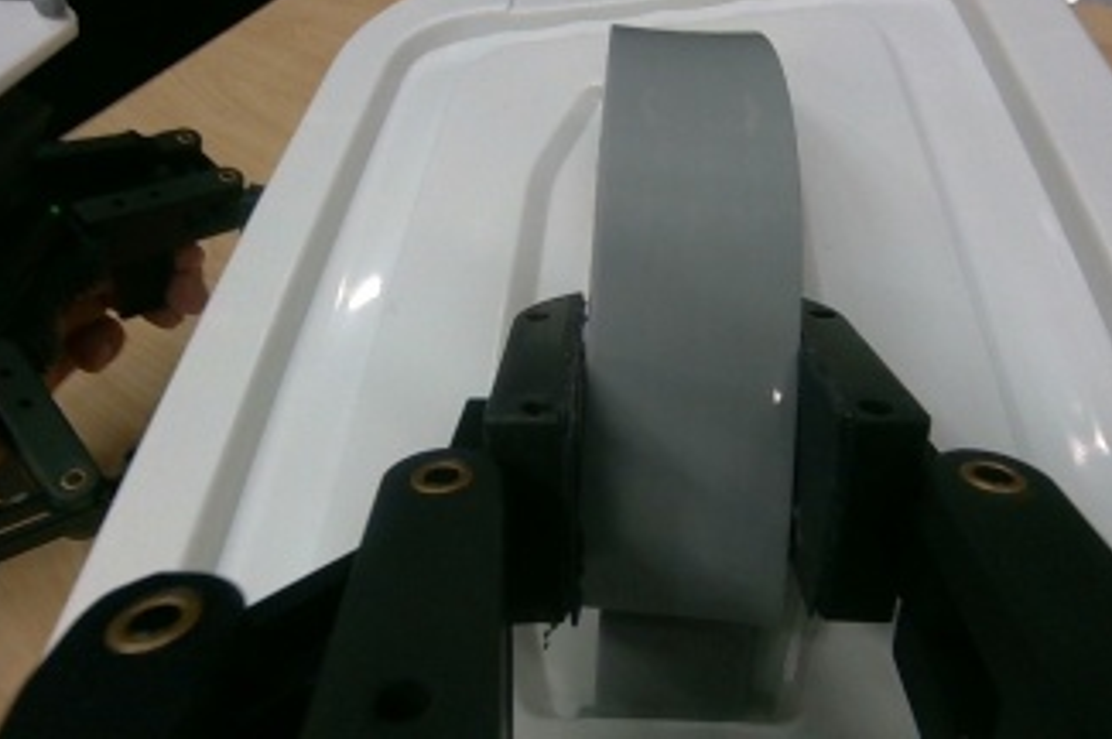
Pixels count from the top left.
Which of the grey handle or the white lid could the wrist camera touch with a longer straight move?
the white lid
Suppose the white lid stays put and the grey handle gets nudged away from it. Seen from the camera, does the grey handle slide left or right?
left
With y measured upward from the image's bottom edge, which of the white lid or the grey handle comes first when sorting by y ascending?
the grey handle
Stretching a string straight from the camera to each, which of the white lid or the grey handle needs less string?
the grey handle
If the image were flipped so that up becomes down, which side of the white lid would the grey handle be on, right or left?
left
